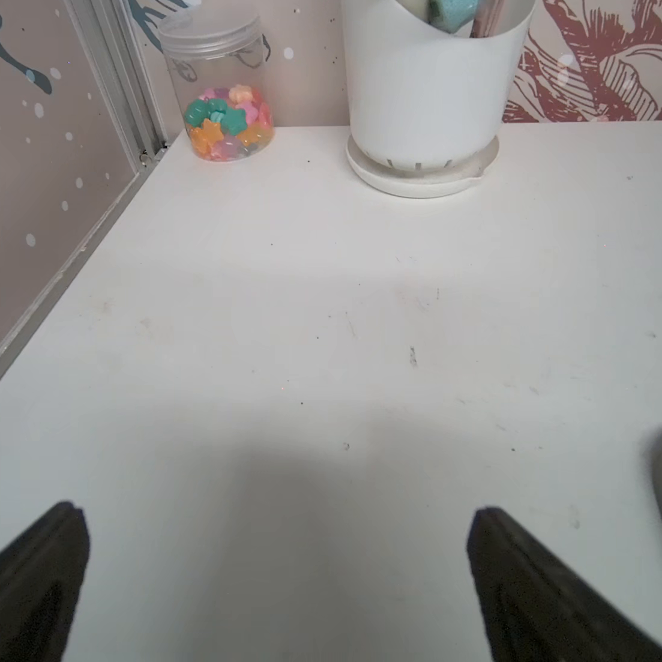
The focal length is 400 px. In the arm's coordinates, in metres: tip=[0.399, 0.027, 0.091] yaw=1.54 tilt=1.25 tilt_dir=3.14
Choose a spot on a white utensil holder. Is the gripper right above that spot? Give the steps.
White utensil holder: pixel (424, 79)
Spot straight below the gripper: (309, 598)
Error right in the picture ≈ 0.088 m
Error up in the picture ≈ 0.231 m
Picture right, in the arm's axes = (cos(yaw), sin(yaw)) = (cos(1.54), sin(1.54)) = (0.031, 1.000)
Picture up, in the arm's axes = (-sin(yaw), cos(yaw)) = (-1.000, 0.031)
Move = error right × picture right + error up × picture up = 0.088 × (0.031, 1.000) + 0.231 × (-1.000, 0.031) = (-0.228, 0.095) m
Goal = tip + move = (0.399, 0.027) + (-0.228, 0.095) = (0.171, 0.122) m
Distance to move = √((-0.228)² + 0.095²) = 0.247 m
Lined up (within 0.02 m)? 0.247 ≥ 0.02, so no
